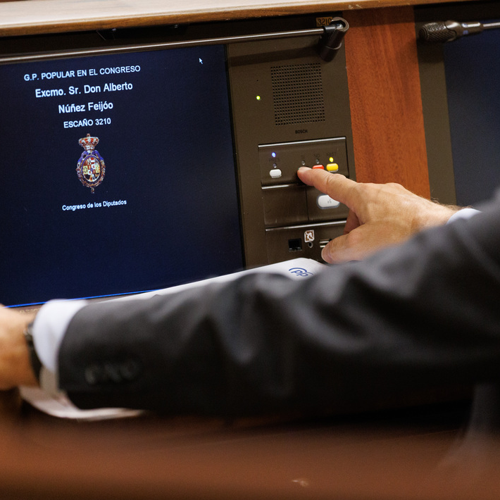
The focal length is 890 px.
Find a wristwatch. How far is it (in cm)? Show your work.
Pixel: (32, 351)
Endpoints: (29, 322), (39, 382)
Span in the image = √((39 − 29)² + (382 − 322)²) = 61 px
Actual span ≈ 4.4 cm
Depth = focal length × actual span ÷ span in the image = 890 × 4.4 ÷ 61 = 64.2 cm
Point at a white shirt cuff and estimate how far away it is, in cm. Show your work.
Pixel: (53, 329)
Endpoints: (41, 363), (63, 300)
Span in the image = √((63 − 41)² + (363 − 300)²) = 67 px
Actual span ≈ 4.9 cm
Depth = focal length × actual span ÷ span in the image = 890 × 4.9 ÷ 67 = 65.1 cm
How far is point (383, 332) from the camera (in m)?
0.602
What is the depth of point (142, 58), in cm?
104.5
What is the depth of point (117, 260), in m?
1.041
